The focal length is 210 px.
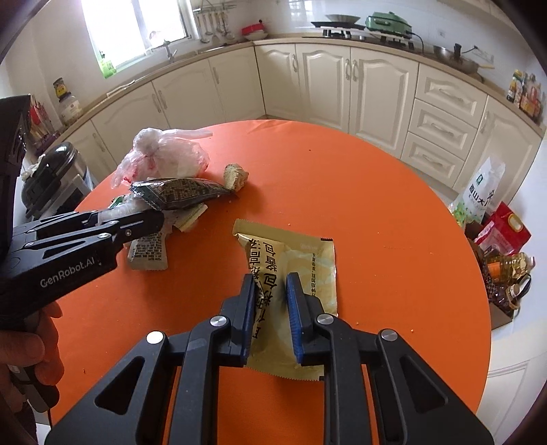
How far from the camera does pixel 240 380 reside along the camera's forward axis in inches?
4.17

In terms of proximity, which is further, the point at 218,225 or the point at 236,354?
the point at 218,225

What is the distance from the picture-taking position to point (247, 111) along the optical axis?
1602 mm

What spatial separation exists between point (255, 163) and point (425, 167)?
130.9 cm

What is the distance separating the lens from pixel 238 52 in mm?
1193

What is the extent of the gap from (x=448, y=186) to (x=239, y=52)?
5.733 ft

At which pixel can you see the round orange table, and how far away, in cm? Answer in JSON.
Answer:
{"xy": [375, 223], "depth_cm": 16.2}

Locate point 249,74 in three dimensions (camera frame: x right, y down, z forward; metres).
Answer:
(-0.154, -1.219, 1.388)

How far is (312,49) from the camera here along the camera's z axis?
3.231ft

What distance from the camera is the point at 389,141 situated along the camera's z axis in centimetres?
111.8

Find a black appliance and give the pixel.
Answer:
(51, 178)

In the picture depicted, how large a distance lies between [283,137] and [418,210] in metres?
0.19

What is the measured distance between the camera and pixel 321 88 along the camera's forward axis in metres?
1.19

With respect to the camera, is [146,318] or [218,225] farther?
[218,225]

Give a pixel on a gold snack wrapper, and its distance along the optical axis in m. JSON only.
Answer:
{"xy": [300, 253], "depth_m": 0.143}

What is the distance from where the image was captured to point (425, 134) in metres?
0.88

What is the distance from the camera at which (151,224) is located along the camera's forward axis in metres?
0.15

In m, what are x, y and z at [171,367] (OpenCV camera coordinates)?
(-0.037, 0.054, 0.061)

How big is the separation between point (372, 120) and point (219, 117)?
1107mm
